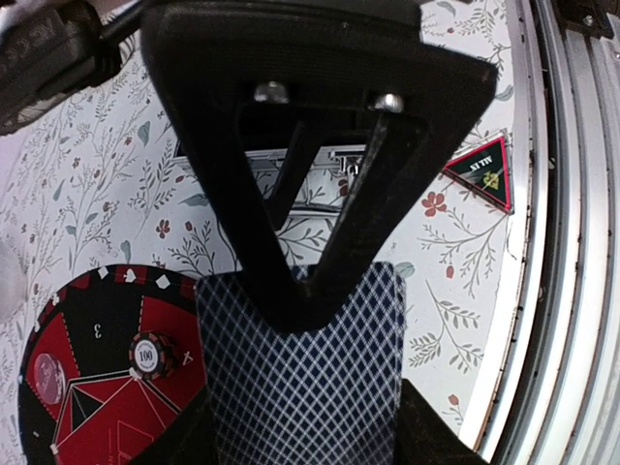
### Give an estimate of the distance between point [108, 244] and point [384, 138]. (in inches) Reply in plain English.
My estimate is 12.6 in.

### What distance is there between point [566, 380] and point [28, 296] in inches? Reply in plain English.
Close to 22.3 in.

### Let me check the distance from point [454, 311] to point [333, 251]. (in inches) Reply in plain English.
Just about 6.4 in.

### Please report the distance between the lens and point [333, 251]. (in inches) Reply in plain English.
Looks like 2.9 in.

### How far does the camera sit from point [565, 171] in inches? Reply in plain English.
Estimated at 7.9 in.

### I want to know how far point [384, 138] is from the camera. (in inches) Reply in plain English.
Its depth is about 2.4 in.

